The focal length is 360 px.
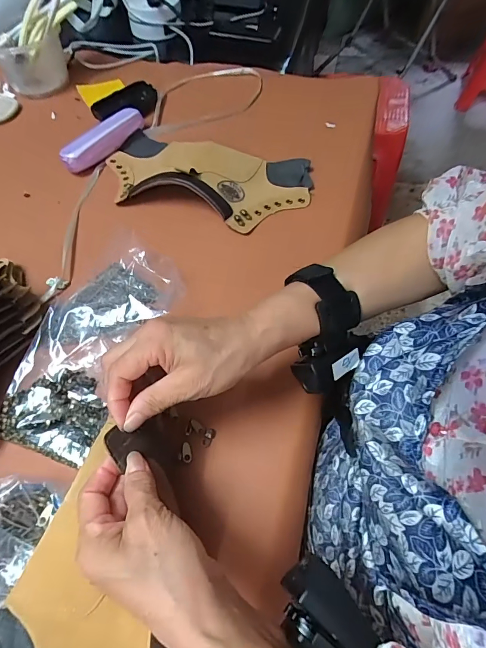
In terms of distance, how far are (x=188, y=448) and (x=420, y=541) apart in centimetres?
19.7

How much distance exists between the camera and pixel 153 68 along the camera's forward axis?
66.2 cm

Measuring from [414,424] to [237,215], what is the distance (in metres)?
0.336

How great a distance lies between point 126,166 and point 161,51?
37.7cm

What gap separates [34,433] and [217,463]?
0.594ft

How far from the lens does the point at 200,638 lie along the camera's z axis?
173 millimetres

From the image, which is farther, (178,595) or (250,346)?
(250,346)

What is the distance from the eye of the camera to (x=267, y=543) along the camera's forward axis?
0.302 metres

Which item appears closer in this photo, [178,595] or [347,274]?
[178,595]

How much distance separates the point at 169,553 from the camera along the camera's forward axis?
0.191m

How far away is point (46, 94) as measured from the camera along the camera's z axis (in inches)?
24.79

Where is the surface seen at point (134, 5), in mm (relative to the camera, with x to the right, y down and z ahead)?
(-209, -597, 694)

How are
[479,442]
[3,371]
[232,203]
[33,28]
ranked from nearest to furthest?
[479,442] → [3,371] → [232,203] → [33,28]

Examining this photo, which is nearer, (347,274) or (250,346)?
(250,346)

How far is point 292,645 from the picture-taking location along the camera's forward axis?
0.201 meters

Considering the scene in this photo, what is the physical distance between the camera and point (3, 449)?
1.105 ft

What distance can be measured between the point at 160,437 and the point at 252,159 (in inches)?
16.03

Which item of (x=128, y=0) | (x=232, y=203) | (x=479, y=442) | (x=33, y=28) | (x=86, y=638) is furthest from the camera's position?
(x=128, y=0)

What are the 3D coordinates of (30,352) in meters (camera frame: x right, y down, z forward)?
(-0.235, 0.032, 0.379)

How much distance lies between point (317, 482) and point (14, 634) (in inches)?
10.81

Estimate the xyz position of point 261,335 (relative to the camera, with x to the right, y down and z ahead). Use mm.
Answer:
(12, 10, 263)

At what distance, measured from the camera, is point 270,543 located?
0.994 feet

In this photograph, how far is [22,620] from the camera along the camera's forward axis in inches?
9.91
